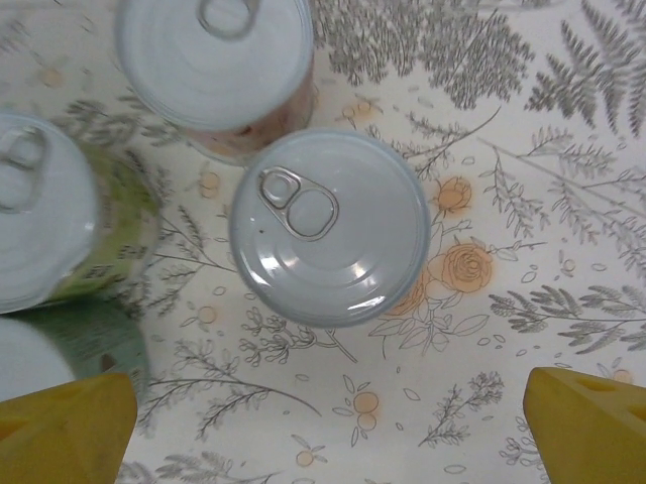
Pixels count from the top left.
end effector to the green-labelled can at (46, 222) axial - 63 millimetres
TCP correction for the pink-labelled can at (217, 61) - left by 41 millimetres / up by 71 millimetres
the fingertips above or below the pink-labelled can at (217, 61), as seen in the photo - below
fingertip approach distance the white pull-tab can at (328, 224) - 66 millimetres
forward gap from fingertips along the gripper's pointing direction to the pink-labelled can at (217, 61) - 93 millimetres
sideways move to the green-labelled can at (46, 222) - left by 103 millimetres
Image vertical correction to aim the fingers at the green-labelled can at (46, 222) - up
